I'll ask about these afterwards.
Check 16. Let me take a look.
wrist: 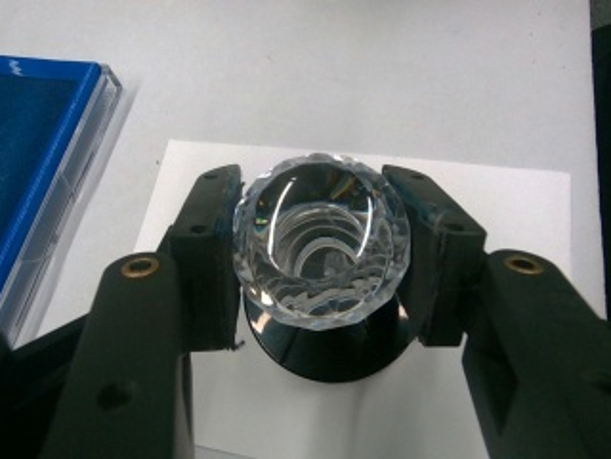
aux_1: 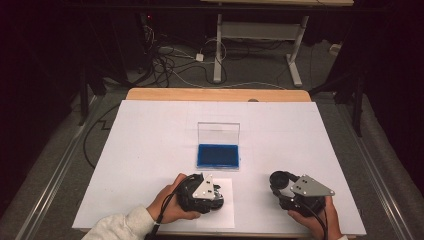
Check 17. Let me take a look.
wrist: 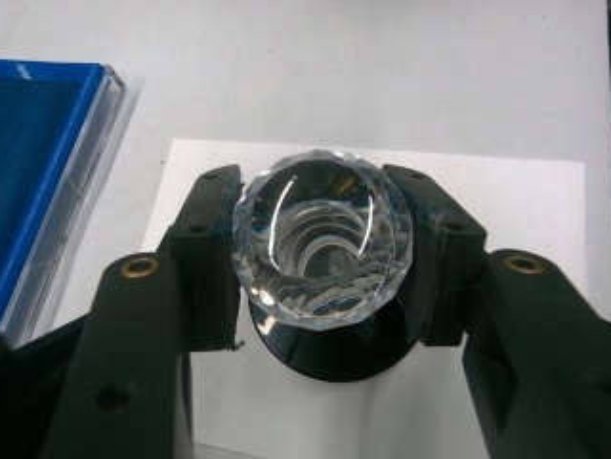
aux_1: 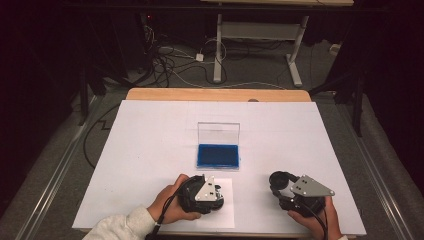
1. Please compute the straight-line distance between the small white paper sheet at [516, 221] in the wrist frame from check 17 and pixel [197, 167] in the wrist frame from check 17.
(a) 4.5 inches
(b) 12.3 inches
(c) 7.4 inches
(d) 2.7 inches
a
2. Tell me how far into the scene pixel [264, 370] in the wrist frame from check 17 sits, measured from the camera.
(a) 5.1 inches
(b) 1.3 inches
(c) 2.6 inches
a
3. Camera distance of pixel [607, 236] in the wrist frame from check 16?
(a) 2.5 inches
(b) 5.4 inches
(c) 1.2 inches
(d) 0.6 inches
b
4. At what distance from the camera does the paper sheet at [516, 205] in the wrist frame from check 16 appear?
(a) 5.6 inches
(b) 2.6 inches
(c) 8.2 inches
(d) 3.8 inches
a
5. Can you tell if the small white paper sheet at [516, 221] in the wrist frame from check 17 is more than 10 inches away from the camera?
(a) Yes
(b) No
b
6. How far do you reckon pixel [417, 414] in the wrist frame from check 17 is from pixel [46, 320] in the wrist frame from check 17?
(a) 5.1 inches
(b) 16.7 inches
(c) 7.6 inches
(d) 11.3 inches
a
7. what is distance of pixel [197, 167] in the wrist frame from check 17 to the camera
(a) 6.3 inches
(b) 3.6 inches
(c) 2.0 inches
a
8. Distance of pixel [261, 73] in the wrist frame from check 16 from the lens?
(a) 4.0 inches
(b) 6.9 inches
b
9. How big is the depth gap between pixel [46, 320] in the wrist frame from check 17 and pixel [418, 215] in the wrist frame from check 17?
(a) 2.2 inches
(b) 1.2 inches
a
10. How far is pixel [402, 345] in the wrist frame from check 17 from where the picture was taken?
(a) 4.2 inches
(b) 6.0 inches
a
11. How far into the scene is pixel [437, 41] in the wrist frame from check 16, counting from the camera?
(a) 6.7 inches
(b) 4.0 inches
a
